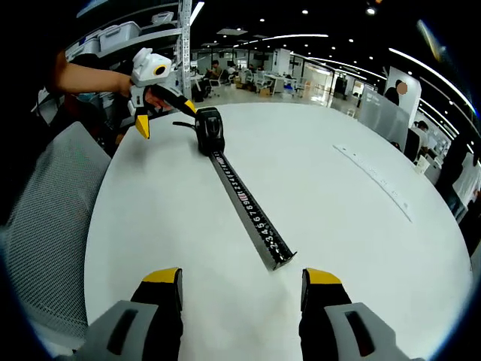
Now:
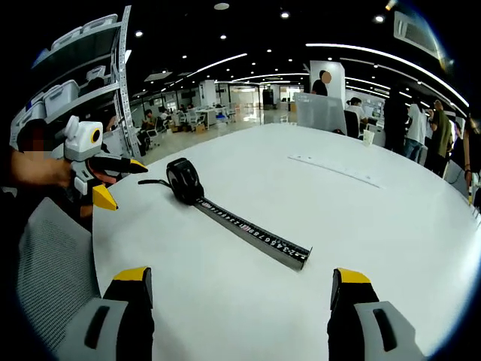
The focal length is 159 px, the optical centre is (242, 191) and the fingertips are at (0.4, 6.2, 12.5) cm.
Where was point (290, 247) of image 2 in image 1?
[275, 239]
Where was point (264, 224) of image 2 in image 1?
[265, 201]
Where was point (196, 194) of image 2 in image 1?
[215, 146]
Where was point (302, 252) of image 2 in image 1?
[284, 251]
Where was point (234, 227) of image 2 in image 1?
[232, 191]
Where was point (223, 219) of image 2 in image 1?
[227, 180]
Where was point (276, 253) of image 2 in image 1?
[256, 238]
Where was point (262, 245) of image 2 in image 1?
[248, 222]
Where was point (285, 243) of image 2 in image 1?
[273, 232]
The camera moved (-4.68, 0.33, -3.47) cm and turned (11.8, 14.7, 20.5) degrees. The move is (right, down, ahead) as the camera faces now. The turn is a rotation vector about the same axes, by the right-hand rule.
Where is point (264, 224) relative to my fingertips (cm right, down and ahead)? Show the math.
Match in image 1: (265, 201)
Lens distortion: small
Corrected for the turn = (265, 201) rotated by (-11.8, -14.7, -20.5) degrees = (233, 232)
Shift in x = 233 - 264 = -31 px
Pixels from centre = 233 - 242 = -9 px
Depth = (focal length * move right - pixels from centre * move ahead) / shift = (159 * (-4.68) - (-9) * (-3.47)) / (-31) = (-744.12 - 31.23) / (-31) = -775.35 / (-31) = 25.0 cm
Right of the camera = (x - centre x) * depth / focal length = (264 - 242) * 25.0 / 159 = 3.5 cm
Down from the camera = (y - centre y) * depth / focal length = (224 - 191) * 25.0 / 159 = 5.2 cm
From the fingertips = (right, down, depth) - fingertips = (3.5, 5.2, 25.0) - (0.4, 6.2, 12.5) = (3.1, -1.0, 12.5) cm
Is that point where the fingertips would close? no
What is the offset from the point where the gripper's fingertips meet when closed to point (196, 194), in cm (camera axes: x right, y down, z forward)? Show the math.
Match in image 1: (215, 146)
Lens distortion: small
Corrected for the turn = (215, 146) rotated by (-11.8, -14.7, -20.5) degrees = (163, 197)
Shift in x = 163 - 196 = -33 px
Pixels from centre = 163 - 242 = -79 px
Depth = (focal length * move right - pixels from centre * move ahead) / shift = (159 * (-4.68) - (-79) * (-3.47)) / (-33) = (-744.12 - 274.13) / (-33) = -1018.25 / (-33) = 30.9 cm
Right of the camera ≈ -9.2 cm
Down from the camera ≈ 0.5 cm
From the fingertips = (right, down, depth) - fingertips = (-9.2, 0.5, 30.9) - (0.4, 6.2, 12.5) = (-9.6, -5.7, 18.4) cm
Is that point where the fingertips would close? no
